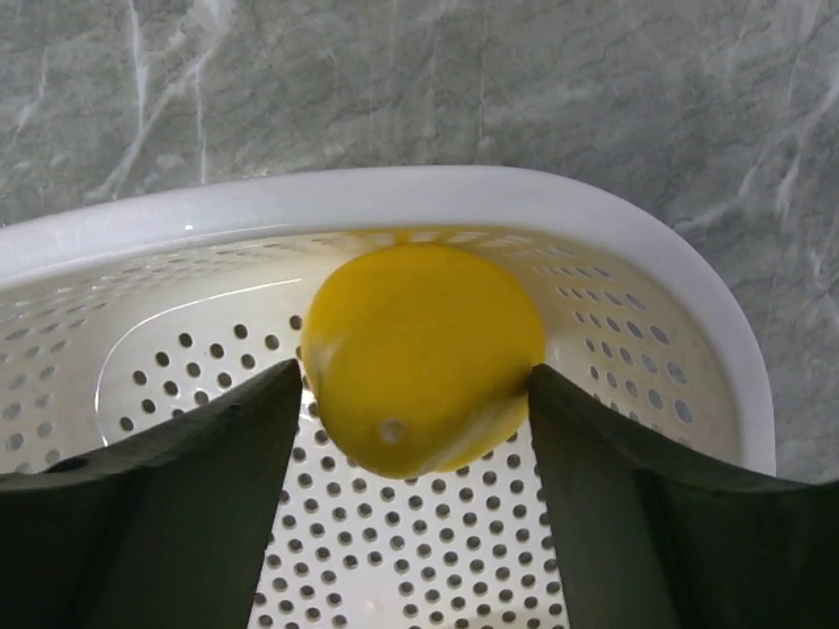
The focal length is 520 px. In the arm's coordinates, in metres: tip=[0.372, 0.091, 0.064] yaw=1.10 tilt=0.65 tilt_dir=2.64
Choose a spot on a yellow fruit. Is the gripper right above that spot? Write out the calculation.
Yellow fruit: at (424, 343)
Going straight down, the gripper lands at: (411, 375)
Error right in the image: about 0.004 m
Error up in the image: about 0.012 m
Image right, in the arm's axes = (cos(yaw), sin(yaw)) = (cos(1.10), sin(1.10)) = (0.454, 0.891)
Image up, in the arm's axes = (-sin(yaw), cos(yaw)) = (-0.891, 0.454)
Move = error right * image right + error up * image up = 0.004 * (0.454, 0.891) + 0.012 * (-0.891, 0.454) = (-0.009, 0.009) m
Target = tip + move = (0.372, 0.091) + (-0.009, 0.009) = (0.363, 0.100) m
Distance to move = sqrt((-0.009)^2 + 0.009^2) = 0.013 m
Lined up (within 0.02 m)? 0.013 < 0.02, so yes
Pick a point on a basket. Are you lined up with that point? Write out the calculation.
Basket: at (144, 304)
Going straight down, the gripper lands at: (411, 375)
Error right in the image: about -0.097 m
Error up in the image: about 0.014 m
Image right, in the arm's axes = (cos(yaw), sin(yaw)) = (cos(1.10), sin(1.10)) = (0.454, 0.891)
Image up, in the arm's axes = (-sin(yaw), cos(yaw)) = (-0.891, 0.454)
Move = error right * image right + error up * image up = -0.097 * (0.454, 0.891) + 0.014 * (-0.891, 0.454) = (-0.057, -0.080) m
Target = tip + move = (0.372, 0.091) + (-0.057, -0.080) = (0.315, 0.011) m
Distance to move = sqrt((-0.057)^2 + (-0.080)^2) = 0.098 m
Lined up (within 0.02 m)? 0.098 >= 0.02, so no
